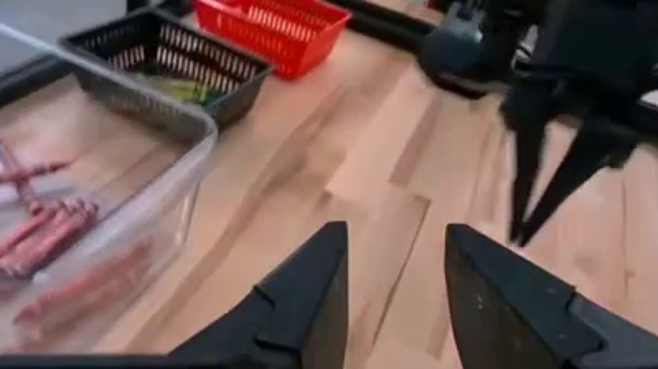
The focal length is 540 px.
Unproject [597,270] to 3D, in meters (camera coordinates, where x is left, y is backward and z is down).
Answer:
(-0.228, -0.447, 0.073)

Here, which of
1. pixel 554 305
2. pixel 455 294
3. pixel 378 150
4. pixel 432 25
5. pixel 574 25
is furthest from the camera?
pixel 432 25

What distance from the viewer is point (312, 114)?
0.543 metres

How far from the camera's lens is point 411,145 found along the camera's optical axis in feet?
1.749

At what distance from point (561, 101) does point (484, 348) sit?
0.771ft

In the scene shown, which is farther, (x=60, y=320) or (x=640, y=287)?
(x=640, y=287)

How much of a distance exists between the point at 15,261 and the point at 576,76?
0.350 meters

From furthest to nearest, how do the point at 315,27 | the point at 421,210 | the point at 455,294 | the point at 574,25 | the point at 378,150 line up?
the point at 315,27 > the point at 378,150 > the point at 421,210 > the point at 574,25 > the point at 455,294

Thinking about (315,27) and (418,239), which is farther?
(315,27)

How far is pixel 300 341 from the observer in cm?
6.2

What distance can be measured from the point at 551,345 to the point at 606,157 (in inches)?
9.94

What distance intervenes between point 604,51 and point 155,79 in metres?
0.402

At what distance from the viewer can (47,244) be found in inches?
13.96

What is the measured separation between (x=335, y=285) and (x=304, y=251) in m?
0.013

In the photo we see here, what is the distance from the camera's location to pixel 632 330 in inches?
2.52

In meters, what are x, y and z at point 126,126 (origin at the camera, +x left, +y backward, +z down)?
(0.176, -0.471, -0.051)

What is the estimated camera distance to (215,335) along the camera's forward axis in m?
0.064

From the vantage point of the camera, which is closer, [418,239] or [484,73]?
[484,73]

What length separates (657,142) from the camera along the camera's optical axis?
27.4 cm

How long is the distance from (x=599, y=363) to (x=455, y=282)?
0.136 feet

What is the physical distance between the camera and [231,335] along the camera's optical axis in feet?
0.208

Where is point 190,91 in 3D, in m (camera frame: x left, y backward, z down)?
(0.131, -0.510, -0.089)

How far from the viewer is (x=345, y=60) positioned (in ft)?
2.121
